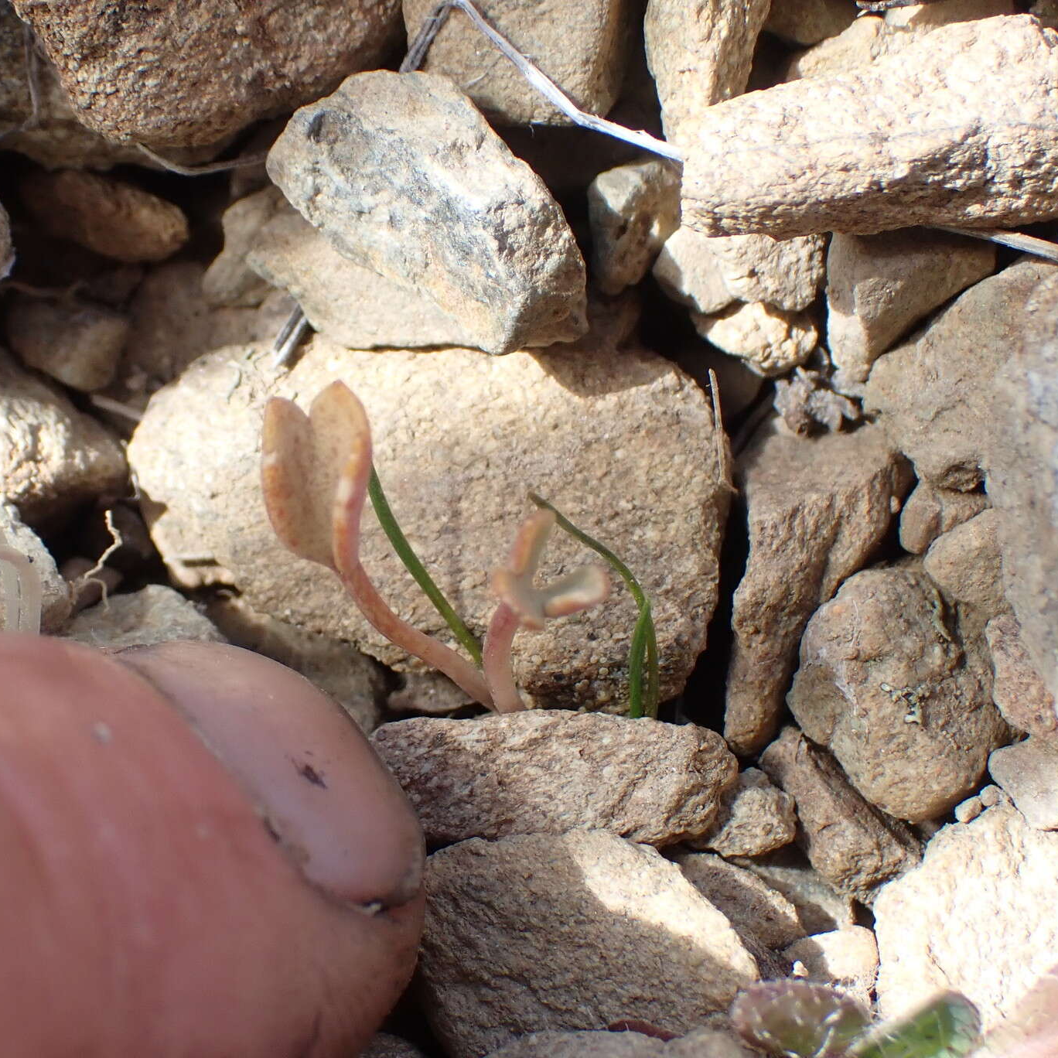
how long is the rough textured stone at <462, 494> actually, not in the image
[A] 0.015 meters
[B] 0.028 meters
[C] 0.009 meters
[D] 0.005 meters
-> B
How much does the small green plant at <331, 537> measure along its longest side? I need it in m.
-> 0.018 meters
